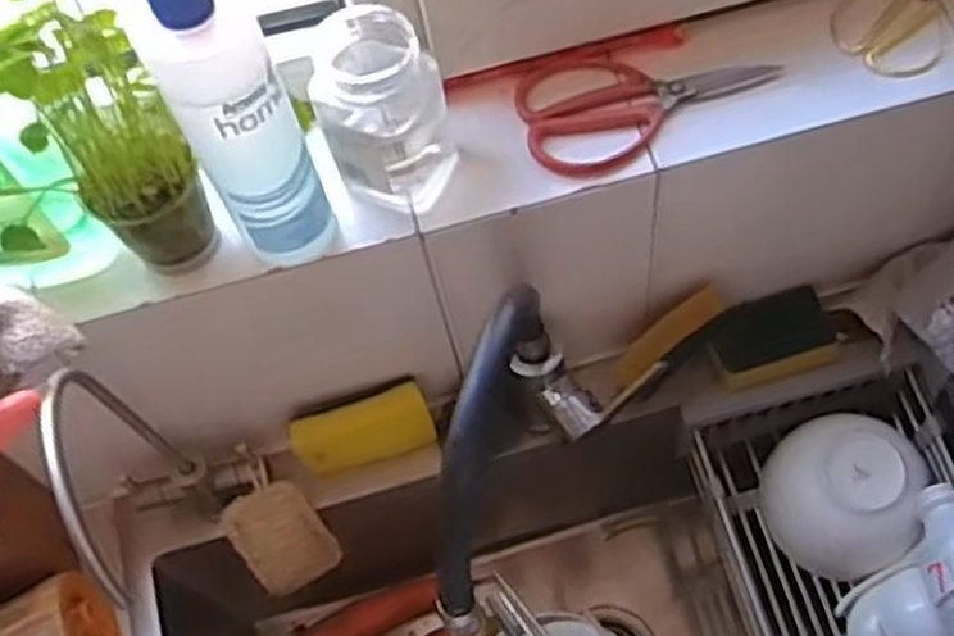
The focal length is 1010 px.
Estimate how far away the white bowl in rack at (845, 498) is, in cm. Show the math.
Opposite edges: (759, 480), (932, 480)
Real span ≈ 15.5 cm
Apparent span = 932 − 759 = 173 px
Distance from the camera = focal length × real span ÷ apparent span = 1010 × 15.5 ÷ 173 = 90.5 cm
